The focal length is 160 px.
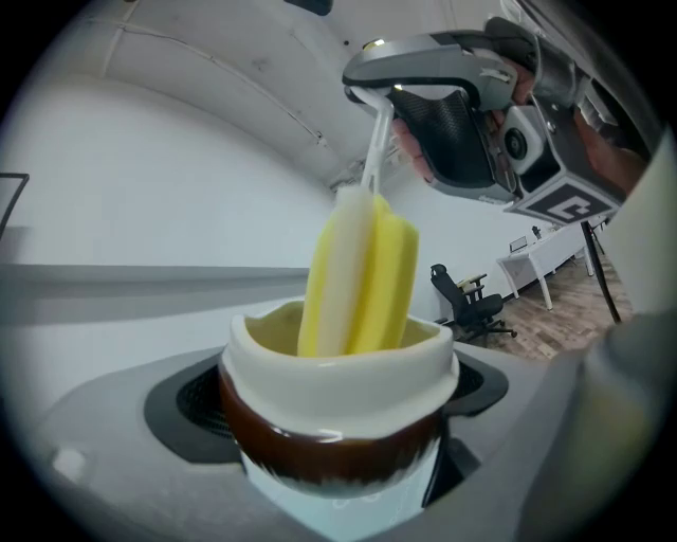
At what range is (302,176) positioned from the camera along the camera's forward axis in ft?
6.556

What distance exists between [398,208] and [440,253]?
4.036ft

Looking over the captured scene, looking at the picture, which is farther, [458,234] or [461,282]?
[458,234]

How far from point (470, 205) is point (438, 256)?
1.144 metres

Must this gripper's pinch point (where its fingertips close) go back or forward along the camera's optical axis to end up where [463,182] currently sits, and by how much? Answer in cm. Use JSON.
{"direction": "back", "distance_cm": 2.1}

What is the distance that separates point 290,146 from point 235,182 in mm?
1239

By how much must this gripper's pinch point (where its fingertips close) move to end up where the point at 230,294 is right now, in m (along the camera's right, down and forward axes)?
(-0.617, 0.099, 0.672)

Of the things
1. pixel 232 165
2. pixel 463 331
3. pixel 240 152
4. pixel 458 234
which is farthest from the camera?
pixel 458 234

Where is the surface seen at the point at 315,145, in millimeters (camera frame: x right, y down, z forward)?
(-302, -1585, 1752)

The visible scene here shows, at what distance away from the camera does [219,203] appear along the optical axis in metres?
0.781

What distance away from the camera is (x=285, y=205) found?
1.350 m

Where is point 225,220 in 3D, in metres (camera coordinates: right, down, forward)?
(-0.650, -0.270, 0.781)

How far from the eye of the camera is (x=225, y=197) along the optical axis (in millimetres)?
837

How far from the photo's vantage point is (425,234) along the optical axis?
9.068 ft

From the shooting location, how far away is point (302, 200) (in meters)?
1.668

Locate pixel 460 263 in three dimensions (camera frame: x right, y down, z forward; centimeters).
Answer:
(217.4, -8.2, 243.9)

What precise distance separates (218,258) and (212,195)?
1.423 feet

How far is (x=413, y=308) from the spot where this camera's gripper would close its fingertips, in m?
3.217

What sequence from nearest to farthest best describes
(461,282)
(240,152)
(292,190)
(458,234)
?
1. (240,152)
2. (292,190)
3. (461,282)
4. (458,234)

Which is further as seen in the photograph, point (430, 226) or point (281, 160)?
point (430, 226)

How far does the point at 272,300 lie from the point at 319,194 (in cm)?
181.6

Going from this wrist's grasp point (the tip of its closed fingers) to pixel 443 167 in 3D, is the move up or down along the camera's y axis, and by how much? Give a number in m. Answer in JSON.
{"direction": "up", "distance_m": 0.126}

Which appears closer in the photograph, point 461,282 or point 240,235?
point 240,235

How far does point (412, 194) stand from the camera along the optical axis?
2.865 m

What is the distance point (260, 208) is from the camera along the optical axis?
1075 mm

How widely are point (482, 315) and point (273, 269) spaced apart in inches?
85.70

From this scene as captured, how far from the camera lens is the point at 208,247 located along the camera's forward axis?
0.642 meters
